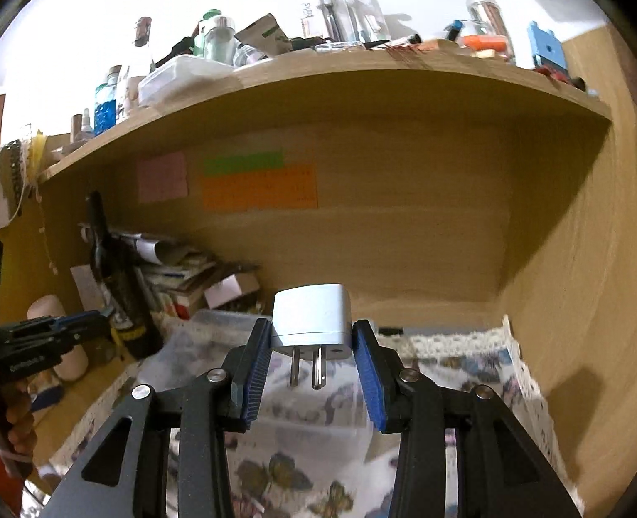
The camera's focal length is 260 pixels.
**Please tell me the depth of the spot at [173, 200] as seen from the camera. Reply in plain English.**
About 42.7 centimetres.

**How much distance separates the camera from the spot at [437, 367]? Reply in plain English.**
It's 31.0 centimetres away.

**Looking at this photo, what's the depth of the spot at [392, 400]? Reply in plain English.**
I'd say 6.7 centimetres.

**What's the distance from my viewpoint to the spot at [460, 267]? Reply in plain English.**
That's 37.2 centimetres.

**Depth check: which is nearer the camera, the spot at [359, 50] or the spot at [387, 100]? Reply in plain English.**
The spot at [359, 50] sits closer.

